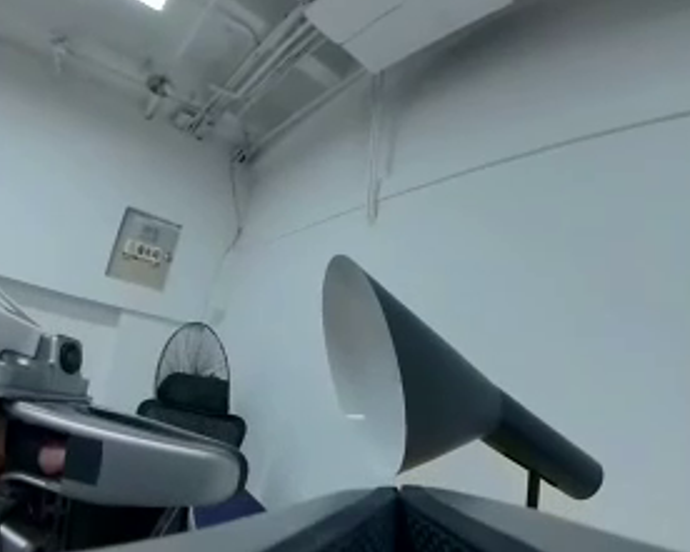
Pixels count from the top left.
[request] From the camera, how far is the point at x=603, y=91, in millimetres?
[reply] About 1096 millimetres from the camera.
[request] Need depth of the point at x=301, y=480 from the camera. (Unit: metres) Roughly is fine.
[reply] Looks like 1.64 metres.
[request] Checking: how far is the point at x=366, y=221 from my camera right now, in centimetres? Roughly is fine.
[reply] Looks like 186 centimetres.
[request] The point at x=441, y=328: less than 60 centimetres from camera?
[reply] nope
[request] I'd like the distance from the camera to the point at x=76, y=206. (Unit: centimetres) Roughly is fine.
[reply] About 241 centimetres from the camera.
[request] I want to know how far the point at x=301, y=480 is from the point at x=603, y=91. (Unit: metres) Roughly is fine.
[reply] roughly 2.06 metres
